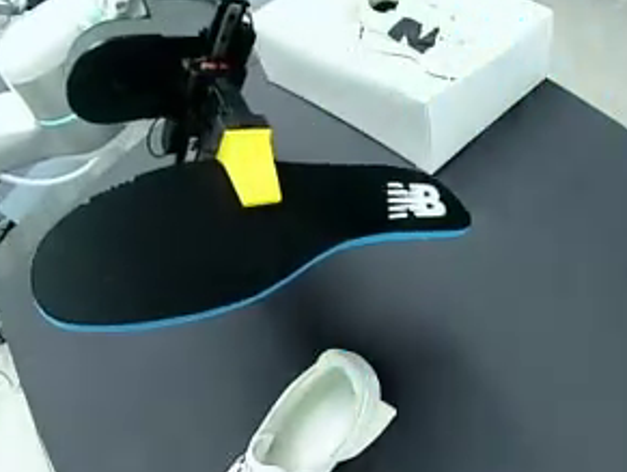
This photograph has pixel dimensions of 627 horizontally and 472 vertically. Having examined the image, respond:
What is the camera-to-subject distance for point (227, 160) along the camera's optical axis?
9.11 inches

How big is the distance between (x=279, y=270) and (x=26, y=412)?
1852 millimetres

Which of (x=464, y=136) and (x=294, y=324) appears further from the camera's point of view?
(x=464, y=136)

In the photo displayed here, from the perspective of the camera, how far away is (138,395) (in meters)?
0.547

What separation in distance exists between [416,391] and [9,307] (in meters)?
0.741

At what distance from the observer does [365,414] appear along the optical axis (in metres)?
0.400

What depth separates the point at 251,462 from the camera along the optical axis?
0.323 meters

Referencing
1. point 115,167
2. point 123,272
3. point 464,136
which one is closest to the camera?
point 123,272

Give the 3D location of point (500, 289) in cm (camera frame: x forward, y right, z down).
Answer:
(50.0, 22.0, 5.6)

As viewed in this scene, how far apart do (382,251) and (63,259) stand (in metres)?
0.435

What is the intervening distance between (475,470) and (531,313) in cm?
19.1

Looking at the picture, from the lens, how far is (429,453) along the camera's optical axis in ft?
1.391

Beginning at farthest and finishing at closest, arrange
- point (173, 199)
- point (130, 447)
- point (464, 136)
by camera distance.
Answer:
point (464, 136) > point (130, 447) > point (173, 199)

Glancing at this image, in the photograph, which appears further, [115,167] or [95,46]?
[115,167]

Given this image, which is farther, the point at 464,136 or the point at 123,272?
the point at 464,136

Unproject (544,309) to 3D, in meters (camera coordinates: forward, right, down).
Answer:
(0.474, 0.268, 0.073)

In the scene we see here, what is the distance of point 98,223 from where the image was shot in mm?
191

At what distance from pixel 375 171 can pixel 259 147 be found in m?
0.085

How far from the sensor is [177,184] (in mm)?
221

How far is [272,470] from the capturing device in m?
0.323

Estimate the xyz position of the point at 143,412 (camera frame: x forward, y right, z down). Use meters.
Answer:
(0.532, -0.226, 0.223)

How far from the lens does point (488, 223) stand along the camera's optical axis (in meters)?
0.549

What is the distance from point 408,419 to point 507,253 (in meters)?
0.235
